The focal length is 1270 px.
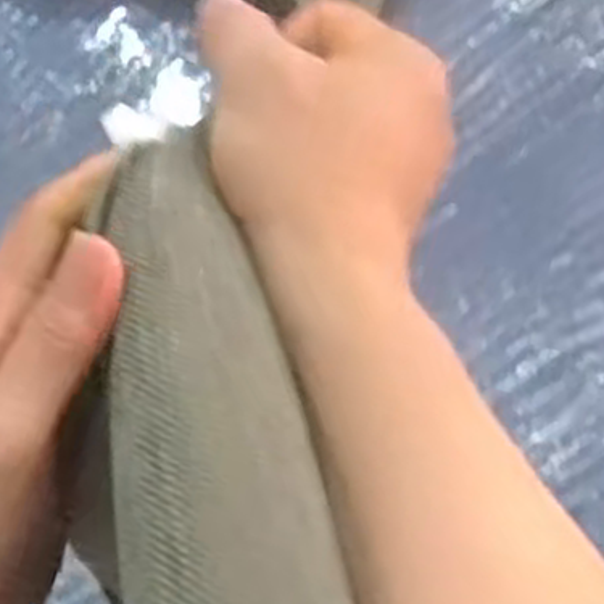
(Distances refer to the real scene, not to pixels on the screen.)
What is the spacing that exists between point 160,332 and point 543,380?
510 millimetres

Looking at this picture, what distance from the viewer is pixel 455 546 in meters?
0.340

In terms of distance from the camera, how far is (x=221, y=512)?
32.4 cm

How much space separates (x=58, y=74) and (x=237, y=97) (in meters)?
0.546

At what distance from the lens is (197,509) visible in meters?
0.325

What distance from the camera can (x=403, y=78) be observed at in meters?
0.433

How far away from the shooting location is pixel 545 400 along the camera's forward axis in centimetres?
82.6

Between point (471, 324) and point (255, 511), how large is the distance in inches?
21.11

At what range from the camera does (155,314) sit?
36.7 cm

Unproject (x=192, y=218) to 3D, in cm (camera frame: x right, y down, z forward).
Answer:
(-3.4, -2.6, 39.1)

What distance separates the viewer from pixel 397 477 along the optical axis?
1.185 ft

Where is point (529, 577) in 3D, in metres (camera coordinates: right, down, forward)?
(0.055, 0.068, 0.330)

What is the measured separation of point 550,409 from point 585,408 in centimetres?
2.2

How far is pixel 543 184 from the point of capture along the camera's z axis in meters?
0.909

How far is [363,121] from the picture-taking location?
41.5 centimetres

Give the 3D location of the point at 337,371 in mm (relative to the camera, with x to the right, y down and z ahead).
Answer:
(10, 20, 388)
